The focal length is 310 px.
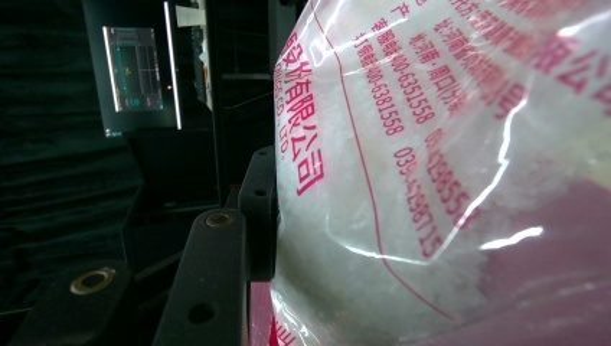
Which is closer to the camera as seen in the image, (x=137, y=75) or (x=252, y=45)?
(x=137, y=75)

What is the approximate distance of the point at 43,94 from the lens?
1.516 metres

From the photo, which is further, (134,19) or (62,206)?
(62,206)

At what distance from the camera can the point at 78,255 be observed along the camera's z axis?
1.747 metres

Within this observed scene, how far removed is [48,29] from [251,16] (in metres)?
0.953

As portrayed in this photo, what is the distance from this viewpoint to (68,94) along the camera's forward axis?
1.544 meters

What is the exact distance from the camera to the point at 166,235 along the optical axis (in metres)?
1.384

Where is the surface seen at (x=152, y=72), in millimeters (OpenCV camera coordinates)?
(-724, -474, 1467)

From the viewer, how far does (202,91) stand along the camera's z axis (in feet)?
4.709

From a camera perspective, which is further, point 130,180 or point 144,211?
point 130,180

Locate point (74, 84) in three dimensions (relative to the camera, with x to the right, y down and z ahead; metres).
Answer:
(-1.149, -0.442, 1.540)

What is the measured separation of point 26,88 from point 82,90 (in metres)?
0.231

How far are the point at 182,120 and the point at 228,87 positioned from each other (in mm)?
283

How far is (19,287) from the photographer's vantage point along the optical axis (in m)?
1.708

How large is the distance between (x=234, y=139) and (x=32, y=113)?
38.90 inches

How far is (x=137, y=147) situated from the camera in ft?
5.002

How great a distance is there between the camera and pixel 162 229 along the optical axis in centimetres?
137.2

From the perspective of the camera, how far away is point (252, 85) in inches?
62.34

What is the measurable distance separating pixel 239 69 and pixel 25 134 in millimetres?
1109

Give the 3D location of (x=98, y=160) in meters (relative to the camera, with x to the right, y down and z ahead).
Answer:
(-1.106, -0.067, 1.662)

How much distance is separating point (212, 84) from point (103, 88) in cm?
70.6
